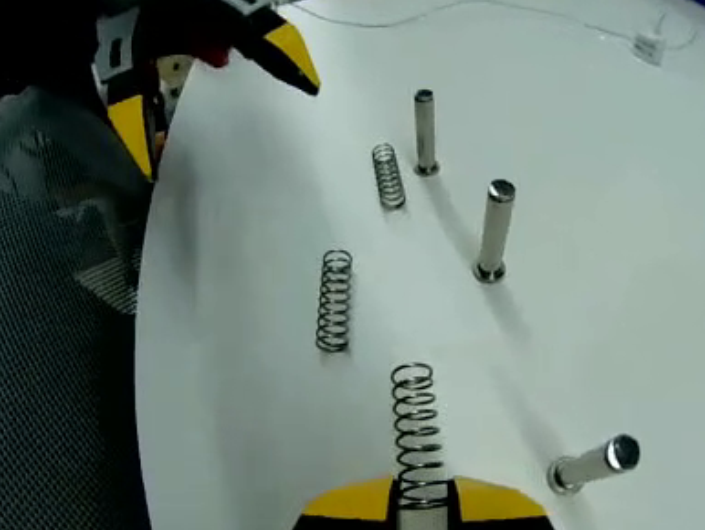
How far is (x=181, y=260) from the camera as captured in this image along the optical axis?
24.2 cm

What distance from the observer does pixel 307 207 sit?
9.70 inches

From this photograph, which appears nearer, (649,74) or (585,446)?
(585,446)

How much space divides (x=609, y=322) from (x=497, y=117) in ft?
0.621

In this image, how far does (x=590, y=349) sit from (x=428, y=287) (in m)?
0.088

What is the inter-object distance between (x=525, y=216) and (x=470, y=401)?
11.8cm

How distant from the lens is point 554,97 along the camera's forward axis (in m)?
0.291

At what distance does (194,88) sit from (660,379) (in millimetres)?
548

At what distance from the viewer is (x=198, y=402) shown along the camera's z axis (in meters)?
0.179

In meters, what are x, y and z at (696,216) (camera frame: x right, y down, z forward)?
(0.236, -0.042, 0.189)

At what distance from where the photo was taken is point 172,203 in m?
0.284

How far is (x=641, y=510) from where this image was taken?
0.341 ft

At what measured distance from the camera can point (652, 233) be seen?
0.188 metres

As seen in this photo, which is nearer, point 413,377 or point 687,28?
point 413,377

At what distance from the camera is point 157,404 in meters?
0.182

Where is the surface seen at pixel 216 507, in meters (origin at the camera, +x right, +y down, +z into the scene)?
(-0.068, 0.107, 0.145)

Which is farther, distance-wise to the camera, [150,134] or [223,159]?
[223,159]

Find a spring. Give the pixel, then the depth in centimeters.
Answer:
[415, 428], 15.2 centimeters
